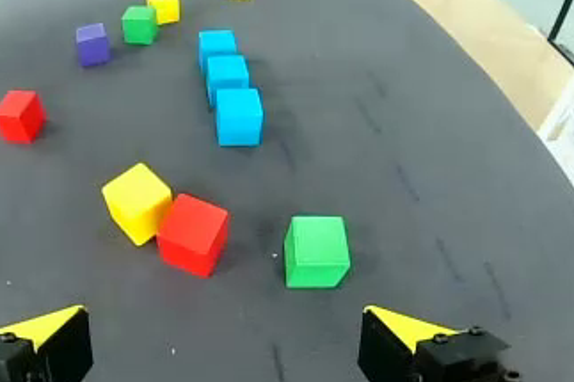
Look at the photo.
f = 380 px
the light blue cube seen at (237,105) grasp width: 31mm
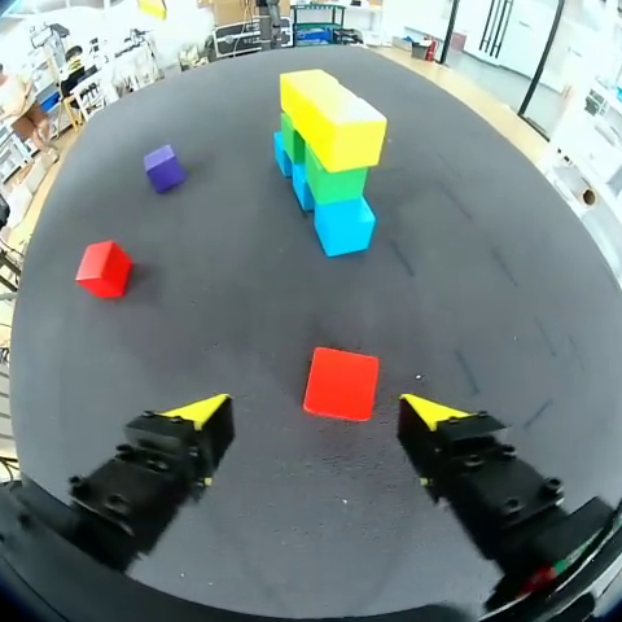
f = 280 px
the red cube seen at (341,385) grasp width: 30mm
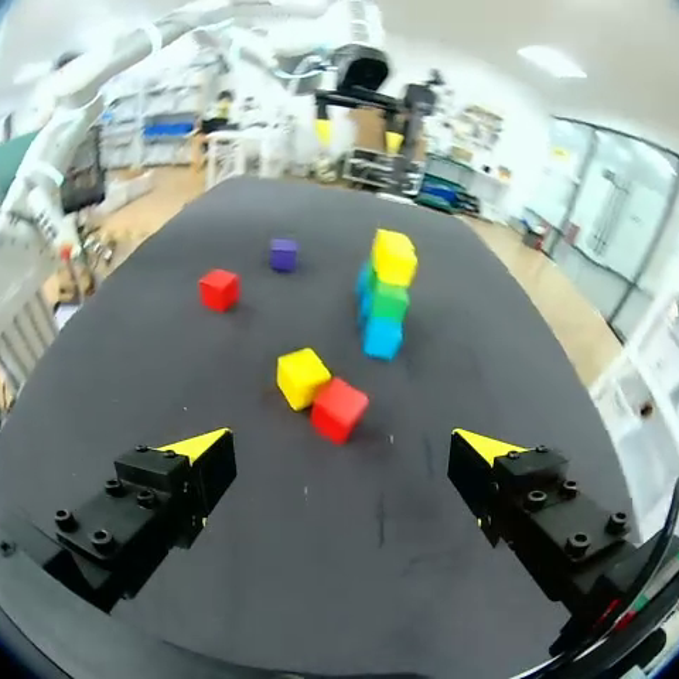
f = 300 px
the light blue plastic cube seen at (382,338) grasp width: 36mm
